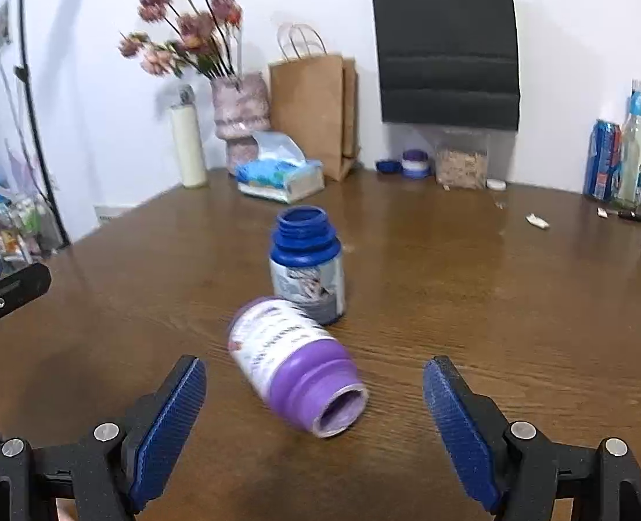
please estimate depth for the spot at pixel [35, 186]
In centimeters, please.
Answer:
about 147.5 cm
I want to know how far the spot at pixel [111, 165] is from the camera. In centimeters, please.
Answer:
about 114.5 cm
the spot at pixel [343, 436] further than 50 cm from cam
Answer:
nope
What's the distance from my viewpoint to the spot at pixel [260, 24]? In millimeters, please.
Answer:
about 701 mm
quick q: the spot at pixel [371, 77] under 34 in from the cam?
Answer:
yep
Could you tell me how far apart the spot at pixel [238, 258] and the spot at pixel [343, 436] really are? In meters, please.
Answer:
about 0.288 m
